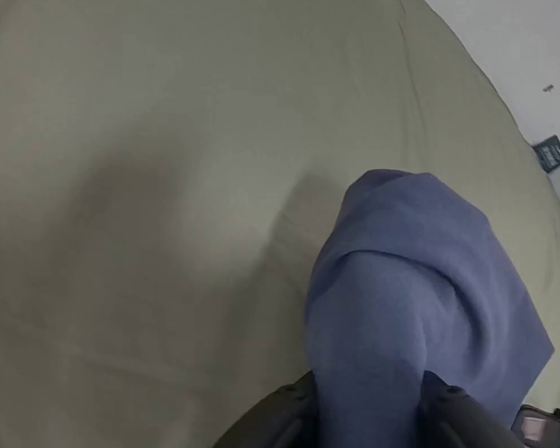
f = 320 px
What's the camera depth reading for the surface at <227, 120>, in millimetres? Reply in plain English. From where the picture was taken, the surface at <227, 120> is about 188 millimetres away.
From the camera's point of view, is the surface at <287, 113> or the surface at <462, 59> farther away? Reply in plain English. Comparing the surface at <287, 113> and the surface at <462, 59>, the more distant object is the surface at <462, 59>.
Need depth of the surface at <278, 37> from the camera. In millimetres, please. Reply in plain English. The depth of the surface at <278, 37> is 242 millimetres.
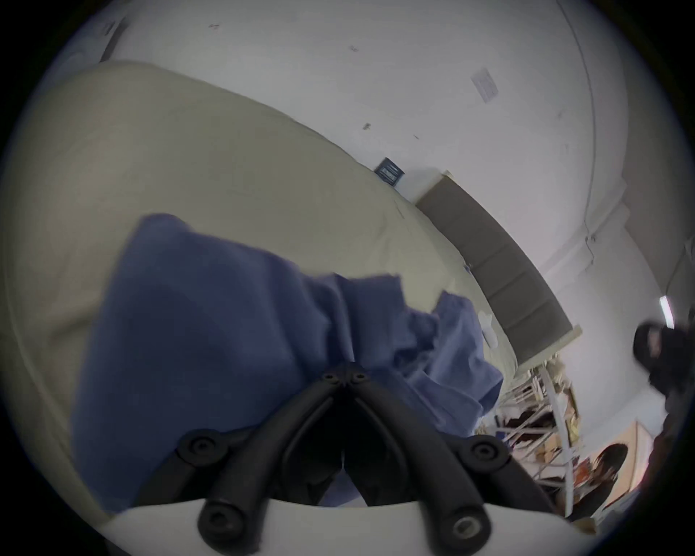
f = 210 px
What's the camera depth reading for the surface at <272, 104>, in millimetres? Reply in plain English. From where the picture was taken, the surface at <272, 104> is about 680 millimetres away.
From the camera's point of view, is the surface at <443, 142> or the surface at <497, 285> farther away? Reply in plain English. Comparing the surface at <443, 142> and the surface at <497, 285>, the more distant object is the surface at <443, 142>.
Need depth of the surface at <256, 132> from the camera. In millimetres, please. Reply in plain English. The depth of the surface at <256, 132> is 325 millimetres.
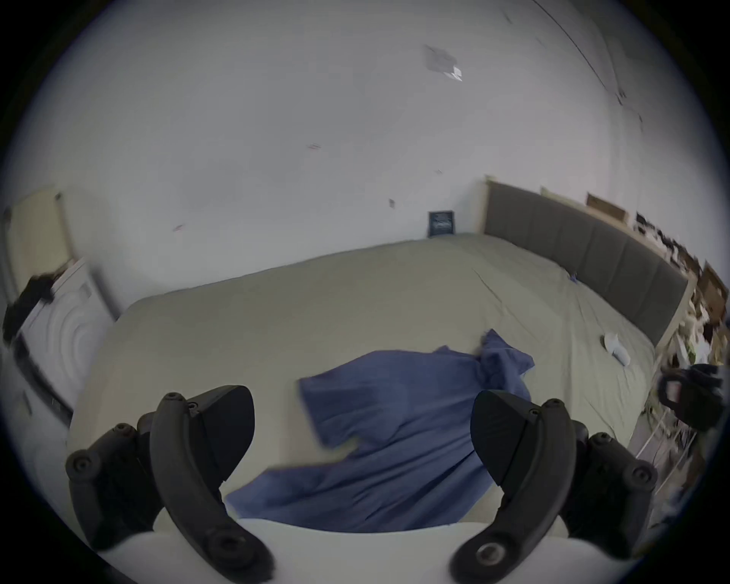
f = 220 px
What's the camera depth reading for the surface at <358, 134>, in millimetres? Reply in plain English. From where the picture was taken, the surface at <358, 134> is about 726 millimetres away.
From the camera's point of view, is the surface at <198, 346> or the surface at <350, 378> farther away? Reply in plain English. Comparing the surface at <198, 346> and the surface at <350, 378>, the more distant object is the surface at <198, 346>.
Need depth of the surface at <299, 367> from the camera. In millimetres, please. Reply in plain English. The depth of the surface at <299, 367> is 441 millimetres.
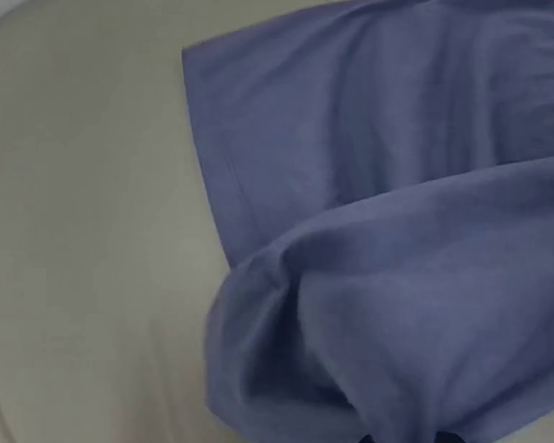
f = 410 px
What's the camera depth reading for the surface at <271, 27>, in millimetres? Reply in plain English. From where the picture was taken, the surface at <271, 27> is about 331 millimetres away.
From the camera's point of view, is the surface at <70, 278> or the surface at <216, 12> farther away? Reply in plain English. Comparing the surface at <70, 278> and the surface at <216, 12>, the more distant object is the surface at <216, 12>.
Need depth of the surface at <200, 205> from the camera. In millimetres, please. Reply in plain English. The depth of the surface at <200, 205> is 237 millimetres.
